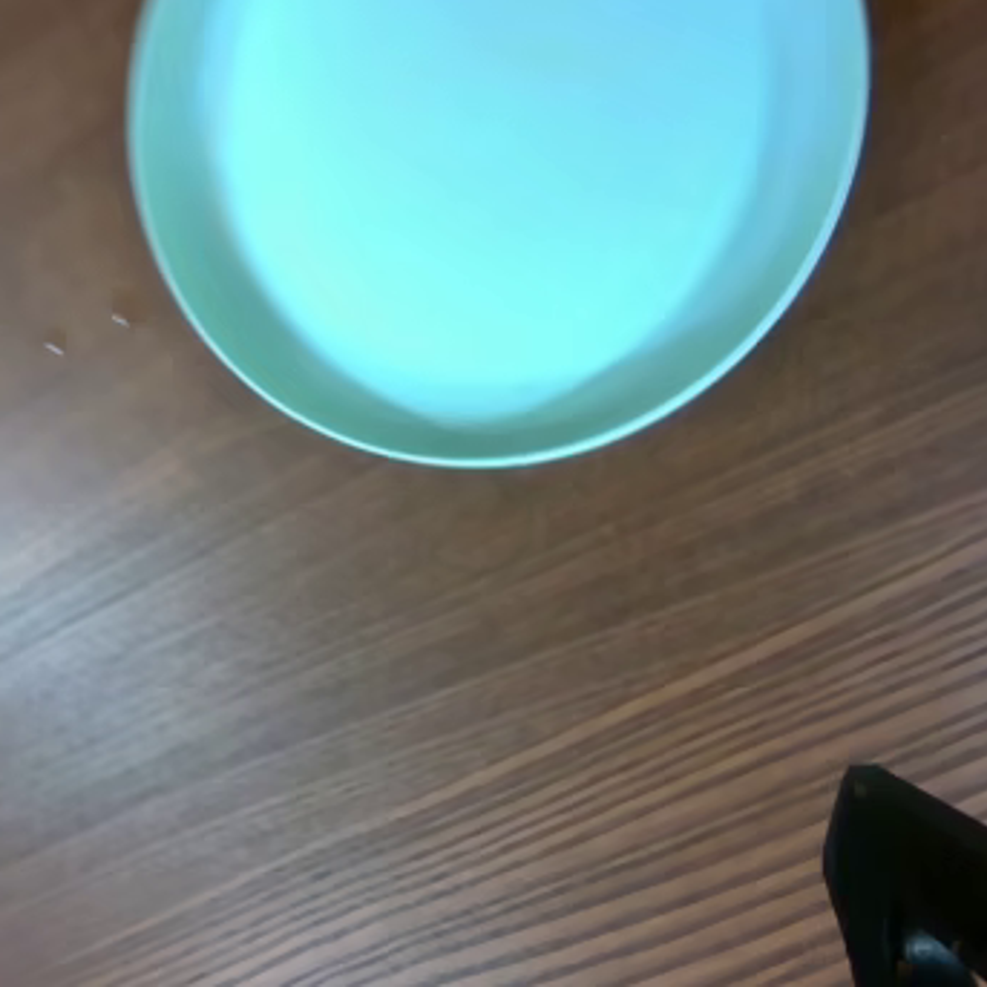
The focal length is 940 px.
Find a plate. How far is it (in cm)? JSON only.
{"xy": [493, 153], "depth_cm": 25.6}
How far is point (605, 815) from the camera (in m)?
0.266
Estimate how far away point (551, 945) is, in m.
0.272
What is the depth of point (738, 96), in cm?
23.9
